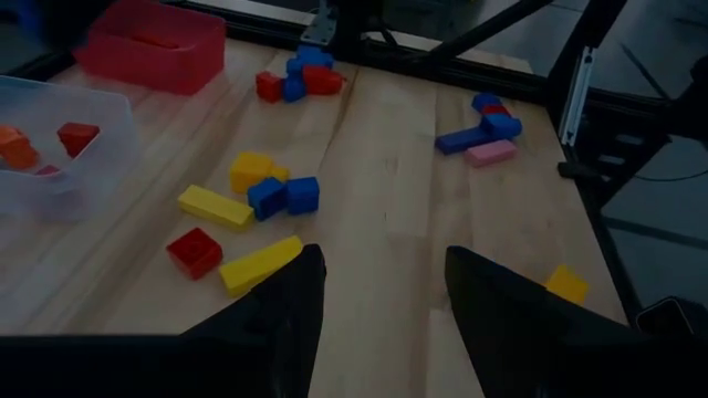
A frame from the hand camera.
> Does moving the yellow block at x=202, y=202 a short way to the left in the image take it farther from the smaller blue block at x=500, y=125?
yes
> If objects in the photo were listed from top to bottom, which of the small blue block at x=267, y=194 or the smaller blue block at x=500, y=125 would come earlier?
the smaller blue block
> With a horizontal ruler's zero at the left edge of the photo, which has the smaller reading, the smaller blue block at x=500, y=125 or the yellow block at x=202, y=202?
the yellow block
